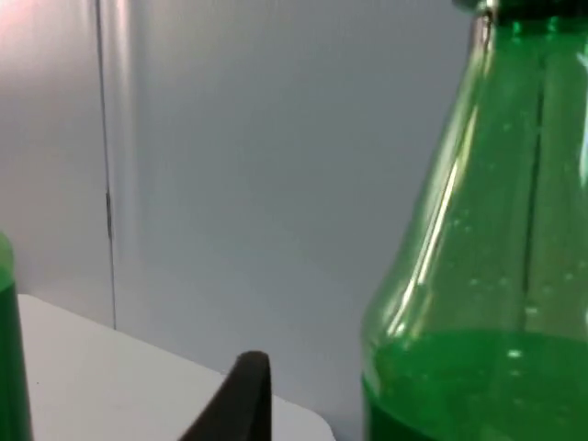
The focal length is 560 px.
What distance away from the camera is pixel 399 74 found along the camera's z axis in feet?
1.074

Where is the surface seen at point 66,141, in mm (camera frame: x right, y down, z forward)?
(-230, -97, 574)

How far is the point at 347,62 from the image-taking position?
0.348m

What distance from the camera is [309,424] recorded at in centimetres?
40.1

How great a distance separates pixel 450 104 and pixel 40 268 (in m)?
0.524

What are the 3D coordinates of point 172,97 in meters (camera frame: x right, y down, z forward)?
(-0.099, -0.114, 0.460)

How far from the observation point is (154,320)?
0.526 m

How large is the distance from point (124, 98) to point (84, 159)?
9.4cm

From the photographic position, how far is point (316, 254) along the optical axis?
38.9 centimetres

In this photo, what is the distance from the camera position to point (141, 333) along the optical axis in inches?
21.41

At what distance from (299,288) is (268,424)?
30.3 centimetres

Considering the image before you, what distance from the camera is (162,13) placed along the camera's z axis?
17.81 inches

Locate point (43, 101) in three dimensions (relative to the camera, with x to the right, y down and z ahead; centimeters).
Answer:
(-26.1, -14.2, 59.1)

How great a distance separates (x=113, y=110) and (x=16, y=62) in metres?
0.184

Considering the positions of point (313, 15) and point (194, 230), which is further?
point (194, 230)

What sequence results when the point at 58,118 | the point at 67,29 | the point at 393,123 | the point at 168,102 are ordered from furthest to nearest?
the point at 58,118 > the point at 67,29 > the point at 168,102 > the point at 393,123

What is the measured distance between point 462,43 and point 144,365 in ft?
1.197

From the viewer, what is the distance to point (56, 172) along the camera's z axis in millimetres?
598

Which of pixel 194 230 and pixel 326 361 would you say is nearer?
pixel 326 361

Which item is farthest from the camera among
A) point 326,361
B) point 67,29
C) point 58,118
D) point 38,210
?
point 38,210

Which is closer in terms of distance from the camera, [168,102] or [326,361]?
[326,361]

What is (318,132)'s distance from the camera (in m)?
0.371

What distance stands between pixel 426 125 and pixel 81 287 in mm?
430
